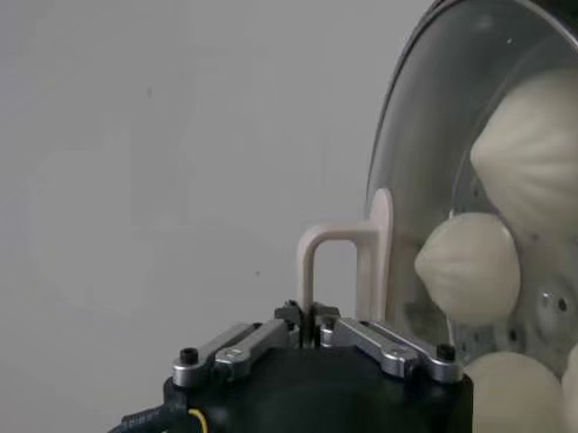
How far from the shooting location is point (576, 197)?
16.5cm

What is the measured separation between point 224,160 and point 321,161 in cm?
12.4

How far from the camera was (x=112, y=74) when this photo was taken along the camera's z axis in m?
0.47

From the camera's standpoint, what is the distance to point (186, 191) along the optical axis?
1.613ft

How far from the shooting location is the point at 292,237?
1.651 ft

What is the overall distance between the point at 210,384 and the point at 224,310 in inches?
14.93

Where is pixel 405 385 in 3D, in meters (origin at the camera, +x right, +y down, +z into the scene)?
(0.042, 0.061, 0.139)

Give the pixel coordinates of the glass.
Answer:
(434, 141)

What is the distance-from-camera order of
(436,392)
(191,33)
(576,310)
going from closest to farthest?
1. (436,392)
2. (576,310)
3. (191,33)

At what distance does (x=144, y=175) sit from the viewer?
19.19 inches

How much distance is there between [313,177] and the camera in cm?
49.4

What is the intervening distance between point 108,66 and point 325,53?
267 mm

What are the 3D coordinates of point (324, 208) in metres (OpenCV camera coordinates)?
(0.045, -0.010, 0.500)

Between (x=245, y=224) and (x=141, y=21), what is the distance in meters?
0.28

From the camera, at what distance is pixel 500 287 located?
228 millimetres

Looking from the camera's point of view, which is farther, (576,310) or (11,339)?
(11,339)

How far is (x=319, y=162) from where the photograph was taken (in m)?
0.49

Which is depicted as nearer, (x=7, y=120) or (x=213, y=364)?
(x=213, y=364)
